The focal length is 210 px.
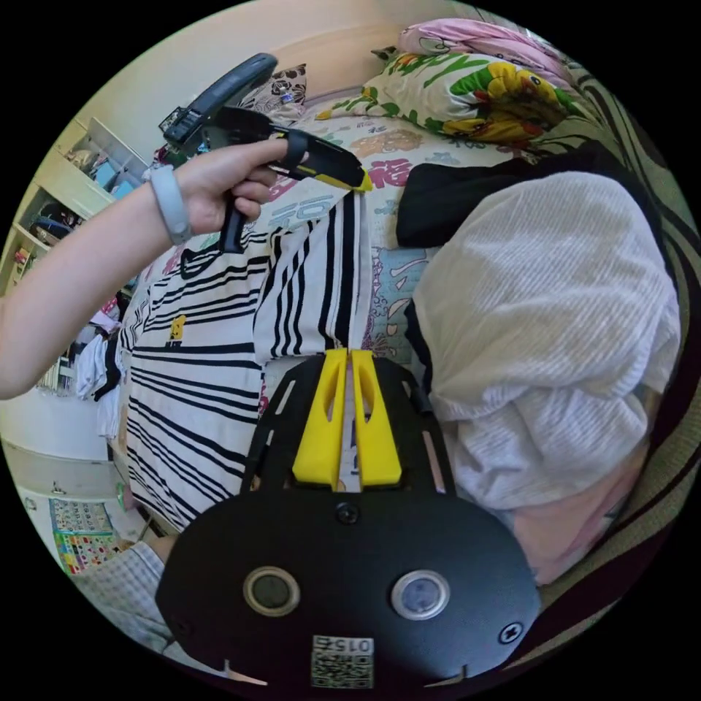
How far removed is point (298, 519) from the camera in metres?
0.04

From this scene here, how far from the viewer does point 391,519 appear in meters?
0.04

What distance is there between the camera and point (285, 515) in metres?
0.04
